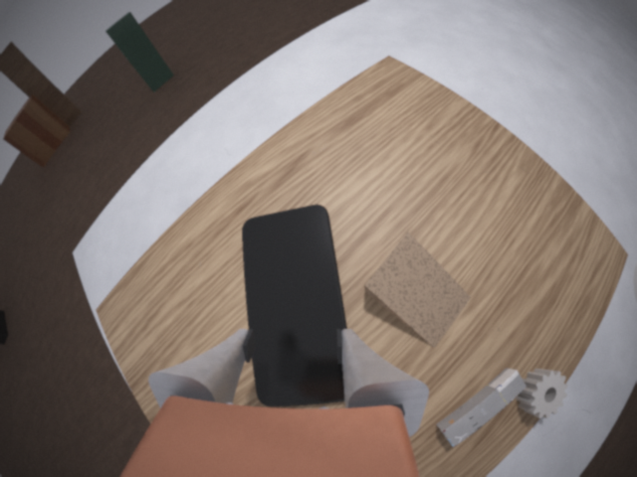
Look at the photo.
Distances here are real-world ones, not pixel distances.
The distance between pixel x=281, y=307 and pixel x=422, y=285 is 9.9 centimeters.
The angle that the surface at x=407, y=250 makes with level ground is 23 degrees.
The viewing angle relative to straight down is 21 degrees.
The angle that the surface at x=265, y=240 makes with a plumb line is 90 degrees.
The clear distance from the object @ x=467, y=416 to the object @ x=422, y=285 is 4.9 centimeters.
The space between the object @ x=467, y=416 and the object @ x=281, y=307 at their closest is 6.5 centimeters.
